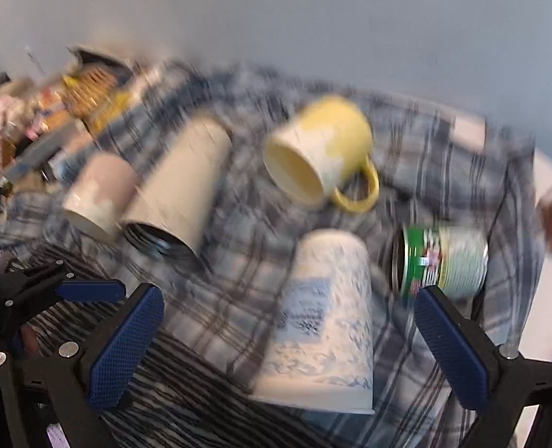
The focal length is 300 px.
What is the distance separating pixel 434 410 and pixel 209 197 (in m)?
0.29

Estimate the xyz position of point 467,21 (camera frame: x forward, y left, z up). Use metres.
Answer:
(0.238, -0.231, 0.239)

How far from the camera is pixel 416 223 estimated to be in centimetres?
26.5

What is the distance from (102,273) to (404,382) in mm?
346

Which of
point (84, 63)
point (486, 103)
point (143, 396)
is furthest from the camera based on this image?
point (84, 63)

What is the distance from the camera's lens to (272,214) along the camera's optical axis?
302 mm

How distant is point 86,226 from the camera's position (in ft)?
1.04

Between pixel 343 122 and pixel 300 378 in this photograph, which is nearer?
pixel 300 378

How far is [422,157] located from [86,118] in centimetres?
60.3

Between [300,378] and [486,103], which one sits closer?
[300,378]

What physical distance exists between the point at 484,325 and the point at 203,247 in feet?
0.89

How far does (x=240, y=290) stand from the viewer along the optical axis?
280mm

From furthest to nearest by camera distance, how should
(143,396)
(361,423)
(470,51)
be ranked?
(470,51) → (143,396) → (361,423)

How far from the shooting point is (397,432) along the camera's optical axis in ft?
0.57

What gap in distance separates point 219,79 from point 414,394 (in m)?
0.51

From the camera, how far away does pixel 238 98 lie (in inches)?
17.31

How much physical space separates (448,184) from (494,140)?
0.373ft

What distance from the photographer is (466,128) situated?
1.073 ft

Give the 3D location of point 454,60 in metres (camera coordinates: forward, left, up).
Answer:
(0.292, -0.233, 0.210)

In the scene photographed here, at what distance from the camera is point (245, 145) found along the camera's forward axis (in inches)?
15.15

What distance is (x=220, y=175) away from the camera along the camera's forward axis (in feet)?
1.08

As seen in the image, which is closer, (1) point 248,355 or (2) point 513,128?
(1) point 248,355

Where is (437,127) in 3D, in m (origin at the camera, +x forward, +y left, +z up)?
(0.324, -0.206, 0.120)
